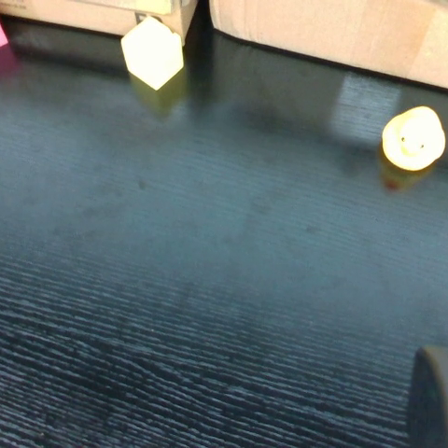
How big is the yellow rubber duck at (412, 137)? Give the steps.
Actual size ≈ 4.6 cm
Edges: (400, 114), (427, 166)
Size in pixels = sqrt((427 - 400)^2 + (166 - 114)^2) = 59 px
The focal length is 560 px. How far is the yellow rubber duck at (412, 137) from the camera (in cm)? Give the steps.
Distance = focal length * actual size / size in pixels = 560 * 4.6 / 59 = 43.7 cm
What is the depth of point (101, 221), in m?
0.437
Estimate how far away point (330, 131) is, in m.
0.469
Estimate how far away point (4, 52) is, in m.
0.506
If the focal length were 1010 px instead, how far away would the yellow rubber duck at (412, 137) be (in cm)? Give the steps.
Distance = focal length * actual size / size in pixels = 1010 * 4.6 / 59 = 78.7 cm
